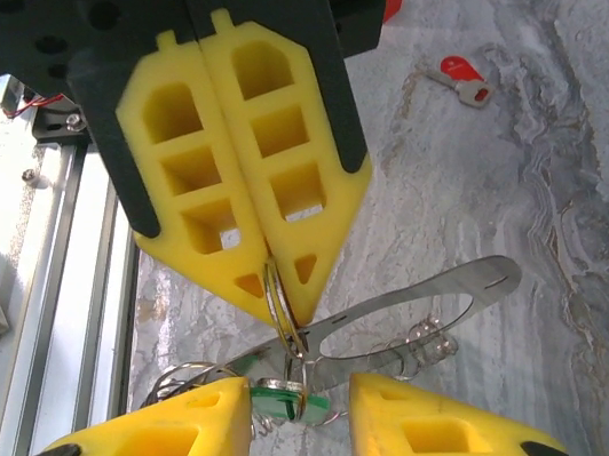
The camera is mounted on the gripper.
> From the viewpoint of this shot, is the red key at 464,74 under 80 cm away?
Yep
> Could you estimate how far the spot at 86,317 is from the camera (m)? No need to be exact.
0.26 m
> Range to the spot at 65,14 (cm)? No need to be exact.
9 cm
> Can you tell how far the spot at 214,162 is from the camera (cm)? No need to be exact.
9 cm
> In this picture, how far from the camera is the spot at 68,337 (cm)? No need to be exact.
26 cm
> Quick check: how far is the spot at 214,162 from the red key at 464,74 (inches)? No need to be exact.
12 in
